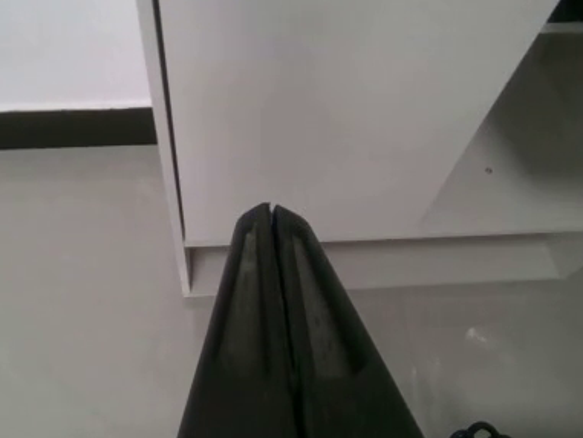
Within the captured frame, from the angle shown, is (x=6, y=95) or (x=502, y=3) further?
(x=6, y=95)

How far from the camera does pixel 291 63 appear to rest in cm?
31.2

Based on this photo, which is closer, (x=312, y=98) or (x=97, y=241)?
(x=312, y=98)

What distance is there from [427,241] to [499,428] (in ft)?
0.70

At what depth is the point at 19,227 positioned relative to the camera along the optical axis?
57.0 centimetres

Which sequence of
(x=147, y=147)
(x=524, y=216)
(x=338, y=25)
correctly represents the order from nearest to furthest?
(x=338, y=25) < (x=524, y=216) < (x=147, y=147)

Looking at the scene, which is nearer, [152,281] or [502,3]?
[502,3]

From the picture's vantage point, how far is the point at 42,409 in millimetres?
466

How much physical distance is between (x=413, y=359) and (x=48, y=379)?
1.281 feet

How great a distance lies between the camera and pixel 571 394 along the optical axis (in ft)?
1.83

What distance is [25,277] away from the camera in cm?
53.8

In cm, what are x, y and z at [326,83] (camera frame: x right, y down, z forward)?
(2.1, -8.7, 33.0)

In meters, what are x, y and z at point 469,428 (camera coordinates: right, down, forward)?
(0.179, 0.213, 0.519)

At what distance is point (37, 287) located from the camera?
534 millimetres

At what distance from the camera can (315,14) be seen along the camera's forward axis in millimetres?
287

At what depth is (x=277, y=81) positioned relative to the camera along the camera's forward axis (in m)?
0.32

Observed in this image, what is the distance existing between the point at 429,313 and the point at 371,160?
0.853 ft

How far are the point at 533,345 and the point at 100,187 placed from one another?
54.4 centimetres

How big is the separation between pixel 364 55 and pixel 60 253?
1.387 feet

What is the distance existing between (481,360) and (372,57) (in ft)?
1.27

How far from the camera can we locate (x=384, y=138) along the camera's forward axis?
0.38 metres

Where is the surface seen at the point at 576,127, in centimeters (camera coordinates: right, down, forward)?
(30.4, -9.7, 58.2)

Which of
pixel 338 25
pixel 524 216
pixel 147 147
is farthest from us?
pixel 147 147
